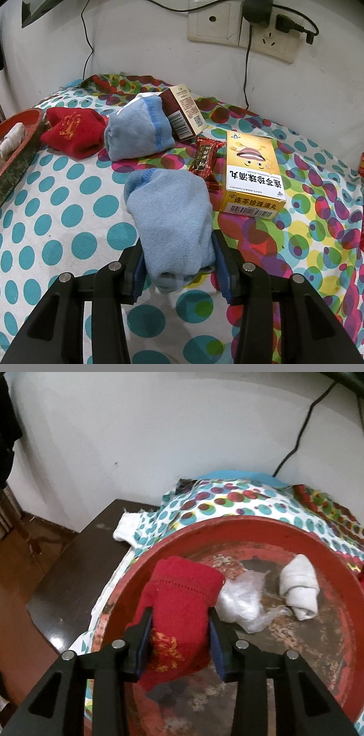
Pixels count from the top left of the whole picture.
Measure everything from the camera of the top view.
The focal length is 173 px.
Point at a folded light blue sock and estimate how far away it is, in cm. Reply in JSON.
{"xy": [171, 218], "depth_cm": 9.6}
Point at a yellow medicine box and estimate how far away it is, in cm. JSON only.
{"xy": [253, 173], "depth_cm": 13.0}
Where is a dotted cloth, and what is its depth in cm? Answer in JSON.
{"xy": [56, 224], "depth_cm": 12.6}
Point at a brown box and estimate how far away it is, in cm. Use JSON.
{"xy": [185, 111], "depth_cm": 16.7}
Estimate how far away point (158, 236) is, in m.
0.090
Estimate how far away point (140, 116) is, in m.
0.148
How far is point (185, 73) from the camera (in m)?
0.250
